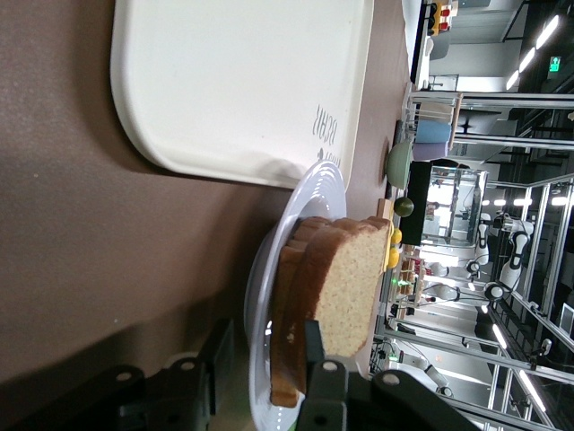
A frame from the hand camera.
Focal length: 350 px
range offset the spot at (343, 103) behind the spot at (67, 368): 29.7 centimeters
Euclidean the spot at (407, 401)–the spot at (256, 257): 16.3 centimeters
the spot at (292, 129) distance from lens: 28.3 centimeters
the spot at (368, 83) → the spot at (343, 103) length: 16.5 centimeters
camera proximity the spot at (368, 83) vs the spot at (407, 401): The spot at (407, 401)
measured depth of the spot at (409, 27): 100.6 centimeters
